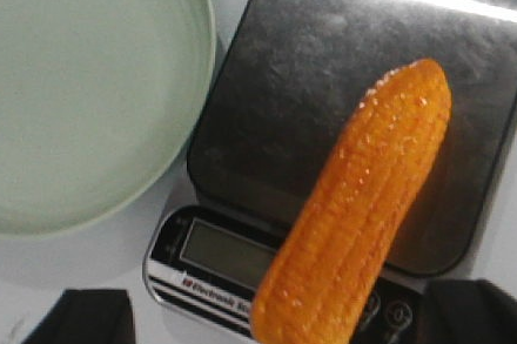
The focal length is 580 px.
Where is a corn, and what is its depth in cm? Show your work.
Pixel: (317, 283)
Edges: (311, 192), (396, 232)
Size in pixels = sqrt((396 - 311)^2 + (232 - 192)^2) = 94 px
Real size: about 3.7 cm
Depth = focal length * real size / size in pixels = 580 * 3.7 / 94 = 22.8 cm
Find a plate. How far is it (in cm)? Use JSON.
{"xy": [53, 60], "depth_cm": 34.1}
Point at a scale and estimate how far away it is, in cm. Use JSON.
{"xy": [338, 13], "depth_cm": 28.1}
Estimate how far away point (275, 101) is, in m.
0.28
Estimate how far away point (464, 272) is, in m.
0.28
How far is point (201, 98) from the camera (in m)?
0.29
